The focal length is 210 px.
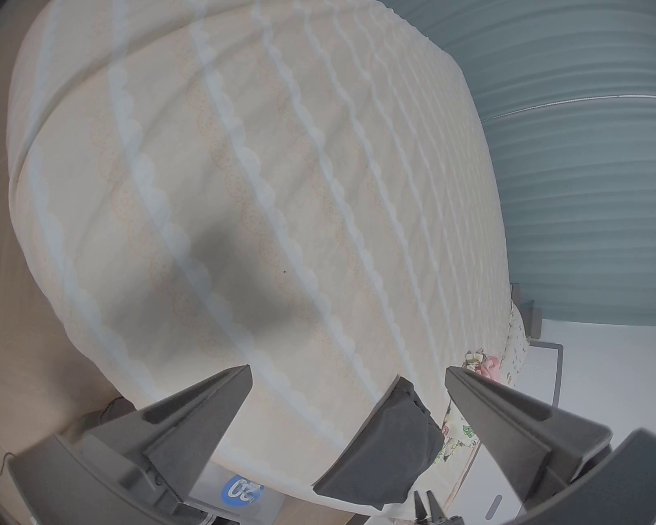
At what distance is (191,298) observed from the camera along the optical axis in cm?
13.1

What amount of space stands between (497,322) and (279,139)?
1.15 metres

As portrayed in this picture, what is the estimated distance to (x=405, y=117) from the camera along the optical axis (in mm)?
303

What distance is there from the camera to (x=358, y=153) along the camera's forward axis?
23.2 centimetres

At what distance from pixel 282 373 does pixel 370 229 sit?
178mm

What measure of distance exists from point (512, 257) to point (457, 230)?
1430 millimetres

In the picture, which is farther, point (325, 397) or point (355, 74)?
point (355, 74)

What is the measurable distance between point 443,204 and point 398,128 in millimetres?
178

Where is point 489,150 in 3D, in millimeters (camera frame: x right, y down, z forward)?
(1040, -749, 1055)

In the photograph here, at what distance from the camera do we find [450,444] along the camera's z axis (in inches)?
16.14

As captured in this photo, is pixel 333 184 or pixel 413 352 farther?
pixel 413 352

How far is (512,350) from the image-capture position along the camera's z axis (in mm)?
933

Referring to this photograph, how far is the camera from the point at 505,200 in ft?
3.76

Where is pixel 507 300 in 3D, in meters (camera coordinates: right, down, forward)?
(1.111, 0.234, 1.031)

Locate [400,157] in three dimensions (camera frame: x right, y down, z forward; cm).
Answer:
(10.7, -15.9, 28.7)

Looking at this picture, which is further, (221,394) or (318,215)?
(318,215)

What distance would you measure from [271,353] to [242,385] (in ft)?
0.28

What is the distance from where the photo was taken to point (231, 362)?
144 mm

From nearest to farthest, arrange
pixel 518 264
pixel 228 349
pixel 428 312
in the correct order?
pixel 228 349 → pixel 428 312 → pixel 518 264

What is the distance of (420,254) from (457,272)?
0.608 feet

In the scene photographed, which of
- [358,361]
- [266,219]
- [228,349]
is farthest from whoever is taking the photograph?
[358,361]

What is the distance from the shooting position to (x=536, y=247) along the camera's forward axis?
1.11 meters

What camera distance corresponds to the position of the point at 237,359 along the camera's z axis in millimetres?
147
